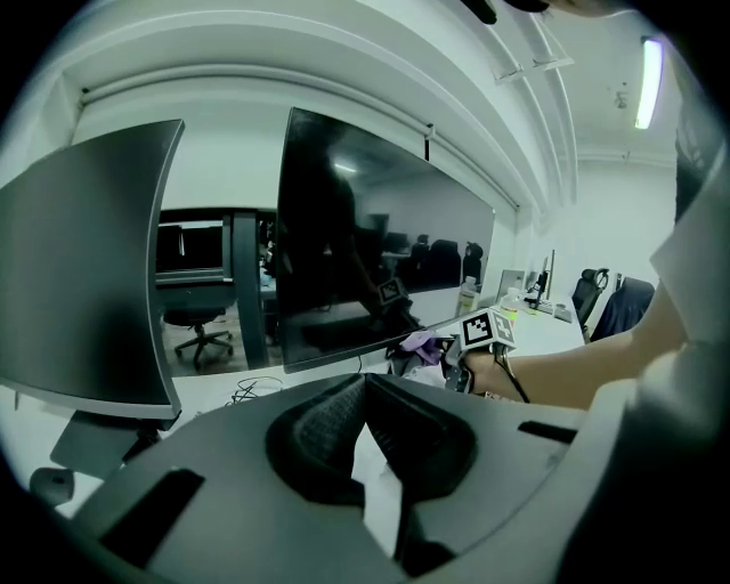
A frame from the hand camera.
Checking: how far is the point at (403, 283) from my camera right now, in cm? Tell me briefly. Somewhere near 31.4 cm.
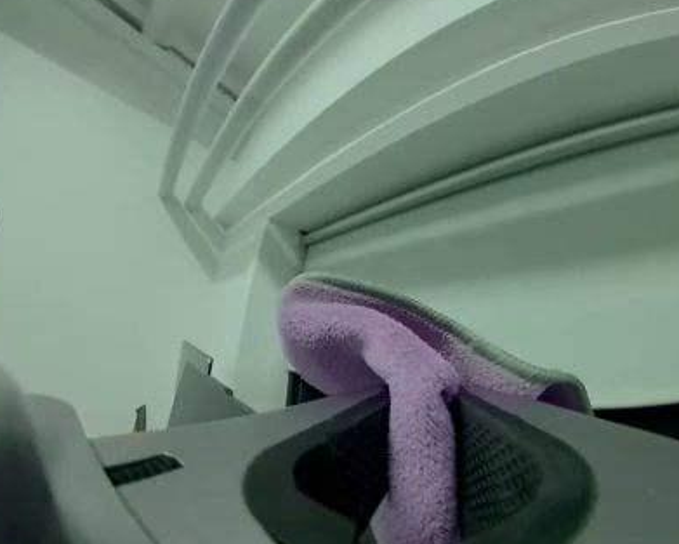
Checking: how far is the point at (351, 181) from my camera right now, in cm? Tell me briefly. Somewhere near 85.6 cm.
